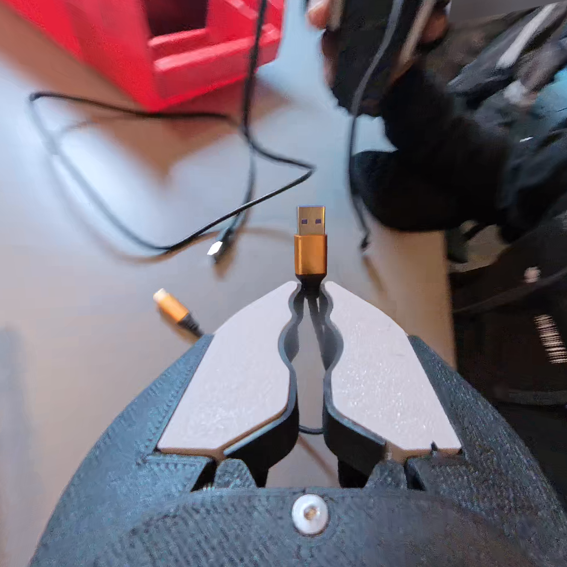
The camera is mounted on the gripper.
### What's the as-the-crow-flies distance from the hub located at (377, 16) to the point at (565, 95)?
288.8 centimeters.

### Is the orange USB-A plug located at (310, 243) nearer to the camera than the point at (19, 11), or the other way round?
The orange USB-A plug located at (310, 243).

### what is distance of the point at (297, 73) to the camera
48.2 centimeters.

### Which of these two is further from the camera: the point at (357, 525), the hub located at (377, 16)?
The hub located at (377, 16).

